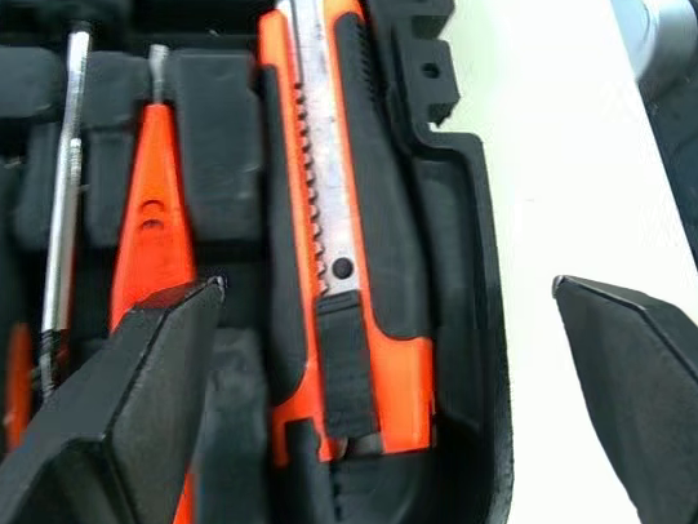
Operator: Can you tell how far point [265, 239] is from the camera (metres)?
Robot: 0.123
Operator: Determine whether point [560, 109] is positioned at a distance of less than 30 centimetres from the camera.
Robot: yes
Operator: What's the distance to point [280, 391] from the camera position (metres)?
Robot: 0.113
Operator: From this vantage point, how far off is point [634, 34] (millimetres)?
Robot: 307
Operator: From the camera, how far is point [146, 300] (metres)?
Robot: 0.087
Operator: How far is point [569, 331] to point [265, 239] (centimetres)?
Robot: 7.0
